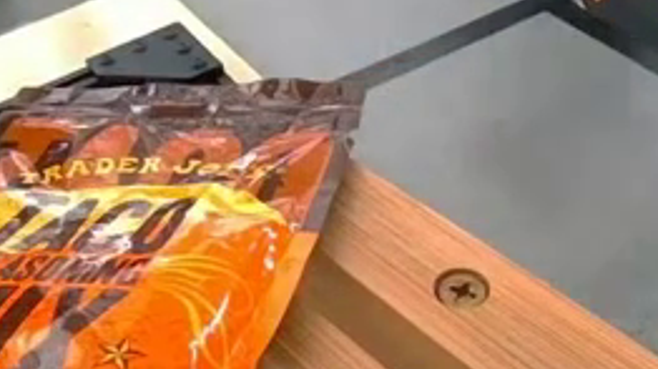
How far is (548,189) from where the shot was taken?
1442 millimetres

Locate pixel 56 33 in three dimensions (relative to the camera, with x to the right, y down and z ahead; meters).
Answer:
(-0.177, -0.097, 0.538)

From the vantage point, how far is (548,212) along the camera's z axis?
140.4 centimetres

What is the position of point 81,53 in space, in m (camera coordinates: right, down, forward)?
(-0.154, -0.080, 0.516)

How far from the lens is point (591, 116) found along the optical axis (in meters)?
1.580

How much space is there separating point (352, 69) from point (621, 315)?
0.811 metres

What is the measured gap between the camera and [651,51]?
171.1cm

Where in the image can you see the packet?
(61,315)

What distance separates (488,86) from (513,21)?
0.814 feet

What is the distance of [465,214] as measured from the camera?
142.1 cm

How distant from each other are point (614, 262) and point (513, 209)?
0.194 metres

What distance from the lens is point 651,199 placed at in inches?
55.13

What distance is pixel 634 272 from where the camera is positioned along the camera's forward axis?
128.7 cm

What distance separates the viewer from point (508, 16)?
1.865 metres
